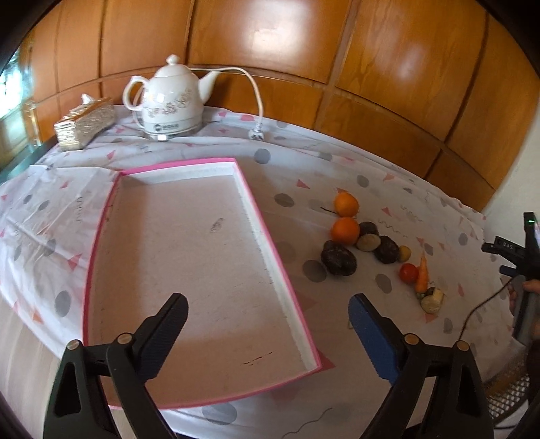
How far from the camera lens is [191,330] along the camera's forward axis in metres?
0.160

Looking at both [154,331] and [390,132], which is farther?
[390,132]

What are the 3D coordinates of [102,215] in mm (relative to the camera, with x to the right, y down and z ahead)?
(-195, -24, 185)

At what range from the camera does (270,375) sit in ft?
0.479

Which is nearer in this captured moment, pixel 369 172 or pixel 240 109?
pixel 369 172

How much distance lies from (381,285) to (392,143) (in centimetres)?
43.7

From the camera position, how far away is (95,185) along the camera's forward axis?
10.13 inches

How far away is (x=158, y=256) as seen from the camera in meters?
0.201

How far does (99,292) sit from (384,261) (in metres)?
0.355

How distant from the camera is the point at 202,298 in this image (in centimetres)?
18.3

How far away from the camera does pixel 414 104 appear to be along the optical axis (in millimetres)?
358

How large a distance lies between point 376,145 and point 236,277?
0.518 metres

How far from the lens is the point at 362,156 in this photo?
1.527 feet

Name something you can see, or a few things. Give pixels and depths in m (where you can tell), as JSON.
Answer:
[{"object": "pink-rimmed empty tray", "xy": [257, 217], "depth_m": 0.229}, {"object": "tissue box", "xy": [84, 123]}, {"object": "small carrot", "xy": [422, 275], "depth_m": 0.233}, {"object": "white kettle", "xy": [170, 101], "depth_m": 0.326}]

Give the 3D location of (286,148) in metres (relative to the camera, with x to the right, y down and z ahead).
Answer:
(0.034, -0.166, 0.374)

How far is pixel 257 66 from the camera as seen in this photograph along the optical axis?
0.382 m

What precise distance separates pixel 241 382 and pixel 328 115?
560 mm

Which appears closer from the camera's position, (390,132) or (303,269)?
(303,269)
